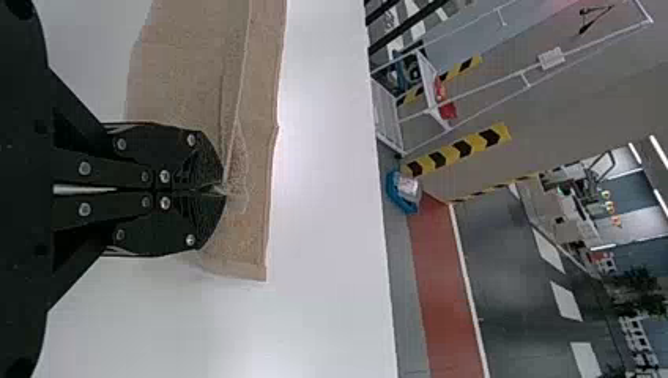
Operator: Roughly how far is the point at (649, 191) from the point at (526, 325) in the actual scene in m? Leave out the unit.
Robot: 9.73
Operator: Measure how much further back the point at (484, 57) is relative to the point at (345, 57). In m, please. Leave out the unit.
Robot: 1.74
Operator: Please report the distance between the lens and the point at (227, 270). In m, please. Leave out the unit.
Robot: 0.33
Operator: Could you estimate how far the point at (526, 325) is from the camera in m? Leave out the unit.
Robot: 3.86
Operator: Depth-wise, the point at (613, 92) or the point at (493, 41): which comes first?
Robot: point at (613, 92)
